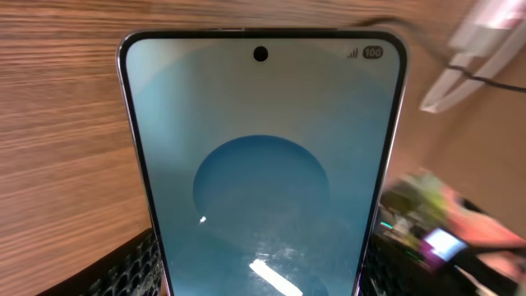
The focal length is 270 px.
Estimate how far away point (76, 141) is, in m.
0.135
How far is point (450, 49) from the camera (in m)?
0.312
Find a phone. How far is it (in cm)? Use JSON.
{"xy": [264, 106], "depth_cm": 7.0}
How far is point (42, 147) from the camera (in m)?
0.128
